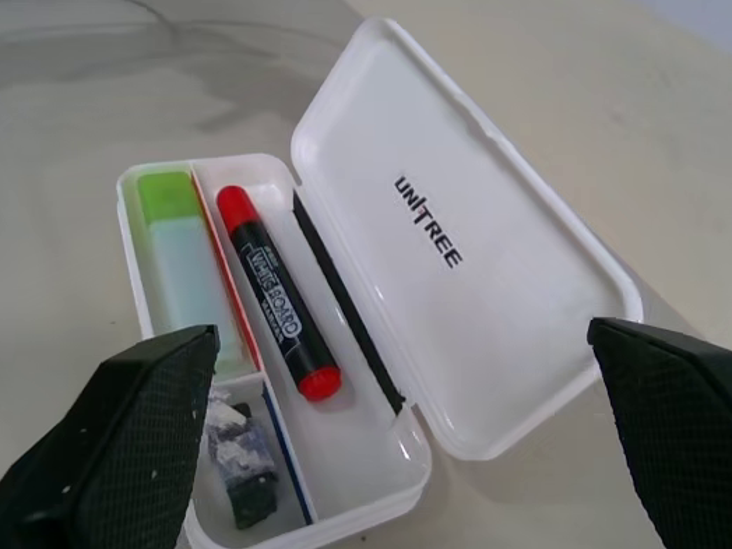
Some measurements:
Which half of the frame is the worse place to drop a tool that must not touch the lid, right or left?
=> Right.
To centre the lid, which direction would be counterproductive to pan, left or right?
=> Left.
